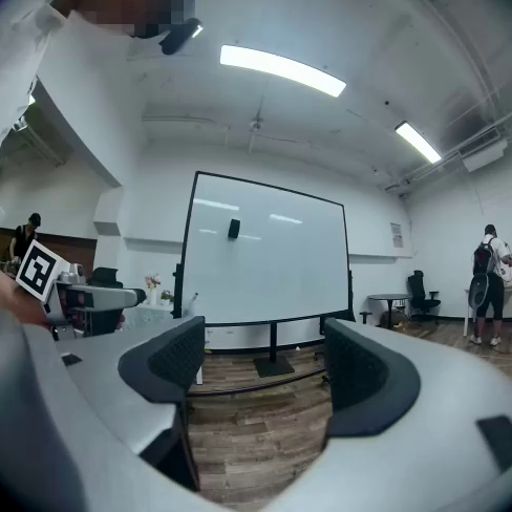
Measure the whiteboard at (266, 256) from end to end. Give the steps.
Actual size ≈ 89.7 cm
Endpoints: (259, 323), (275, 187)
Apparent size = √((275 − 259)² + (323 − 187)²) = 137 px
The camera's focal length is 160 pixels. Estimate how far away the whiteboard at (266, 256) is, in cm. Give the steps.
Distance = focal length × actual size ÷ apparent size = 160 × 89.7 ÷ 137 = 104.8 cm
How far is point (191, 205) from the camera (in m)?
0.881
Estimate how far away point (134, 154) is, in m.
1.822
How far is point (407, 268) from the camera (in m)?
2.983
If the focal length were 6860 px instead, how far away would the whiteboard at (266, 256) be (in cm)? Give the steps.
Distance = focal length × actual size ÷ apparent size = 6860 × 89.7 ÷ 137 = 4491.5 cm
